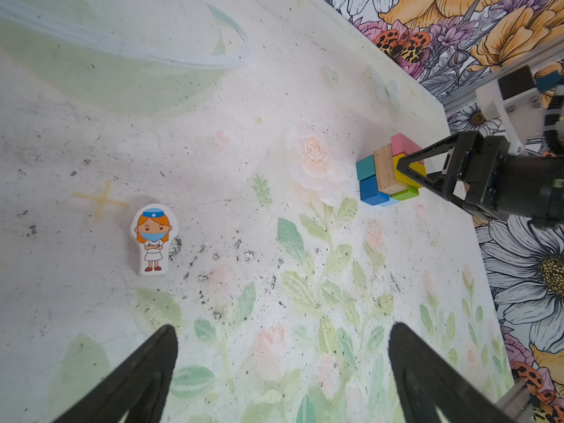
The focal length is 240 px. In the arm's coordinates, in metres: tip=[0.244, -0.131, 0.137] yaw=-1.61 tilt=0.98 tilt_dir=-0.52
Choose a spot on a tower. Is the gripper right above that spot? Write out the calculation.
Tower: pixel (390, 172)
Going straight down, the gripper lands at: (192, 320)
Error right in the image ≈ 0.230 m
Error up in the image ≈ 0.168 m
Image right, in the arm's axes = (cos(yaw), sin(yaw)) = (cos(-1.61), sin(-1.61)) = (-0.039, -0.999)
Image up, in the arm's axes = (-sin(yaw), cos(yaw)) = (0.999, -0.039)
Move = error right × image right + error up × image up = 0.230 × (-0.039, -0.999) + 0.168 × (0.999, -0.039) = (0.159, -0.236) m
Goal = tip + move = (0.244, -0.131) + (0.159, -0.236) = (0.403, -0.367) m
Length of the move = √(0.159² + (-0.236)²) = 0.285 m
Lined up (within 0.02 m)? 0.285 ≥ 0.02, so no
